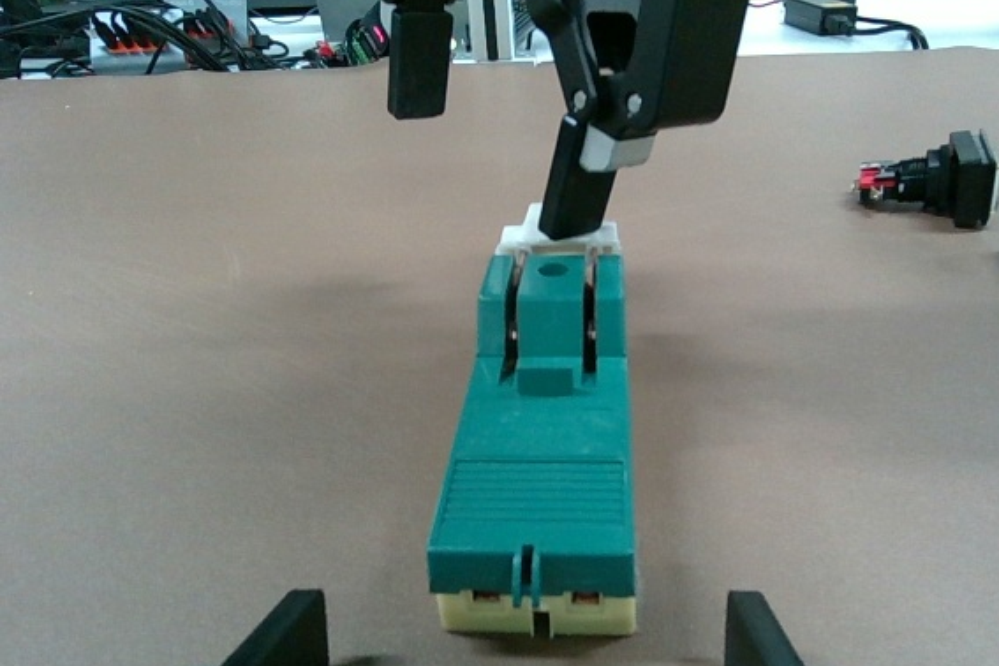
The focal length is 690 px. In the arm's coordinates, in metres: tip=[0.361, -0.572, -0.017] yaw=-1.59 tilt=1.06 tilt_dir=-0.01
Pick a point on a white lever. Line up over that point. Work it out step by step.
White lever: at (605, 240)
Where the gripper would land: (526, 632)
Offset right in the image ~ 0.023 m
Offset up in the image ~ 0.102 m
Image right, in the arm's axes = (cos(yaw), sin(yaw)) = (cos(-1.59), sin(-1.59)) = (-0.019, -1.000)
Image up, in the arm's axes = (-sin(yaw), cos(yaw)) = (1.000, -0.019)
Move = offset right * image right + offset up * image up = 0.023 * (-0.019, -1.000) + 0.102 * (1.000, -0.019) = (0.102, -0.025) m
Target = tip + move = (0.361, -0.572) + (0.102, -0.025) = (0.463, -0.597) m
Distance to move = sqrt(0.102**2 + (-0.025)**2) = 0.105 m
Lined up before moving (within 0.02 m)? 0.105 >= 0.02, so no
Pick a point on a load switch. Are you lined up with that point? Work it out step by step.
Load switch: at (536, 457)
Where the gripper would land: (526, 632)
Offset right in the image ~ 0.004 m
Offset up in the image ~ 0.020 m
Image right, in the arm's axes = (cos(yaw), sin(yaw)) = (cos(-1.59), sin(-1.59)) = (-0.019, -1.000)
Image up, in the arm's axes = (-sin(yaw), cos(yaw)) = (1.000, -0.019)
Move = offset right * image right + offset up * image up = 0.004 * (-0.019, -1.000) + 0.020 * (1.000, -0.019) = (0.020, -0.004) m
Target = tip + move = (0.361, -0.572) + (0.020, -0.004) = (0.381, -0.576) m
Distance to move = sqrt(0.020**2 + (-0.004)**2) = 0.02040 m
Lined up (within 0.02 m)? 0.02040 >= 0.02, so no
